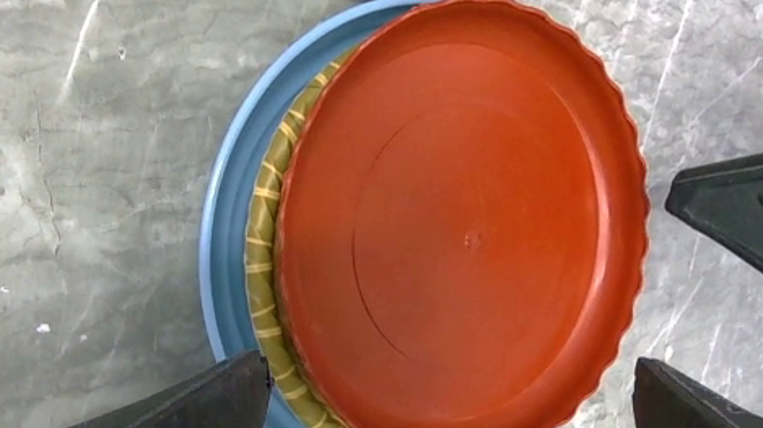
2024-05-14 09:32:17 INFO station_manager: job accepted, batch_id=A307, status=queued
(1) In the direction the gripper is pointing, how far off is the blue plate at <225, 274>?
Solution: Only counting the approach direction, the blue plate at <225, 274> is forward of the fingertip plane by 4.9 cm.
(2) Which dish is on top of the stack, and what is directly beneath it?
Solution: The red scalloped plate is on top of an olive-green dish with yellowish stripes.
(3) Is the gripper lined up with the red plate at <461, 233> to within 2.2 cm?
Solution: No
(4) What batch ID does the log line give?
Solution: The batch ID is A307.
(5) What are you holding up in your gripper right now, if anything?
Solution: Nothing that can be seen.
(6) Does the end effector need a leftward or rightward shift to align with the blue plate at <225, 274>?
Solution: Aligning the TCP with the blue plate at <225, 274> requires a shift to the left.
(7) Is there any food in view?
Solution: No, none.
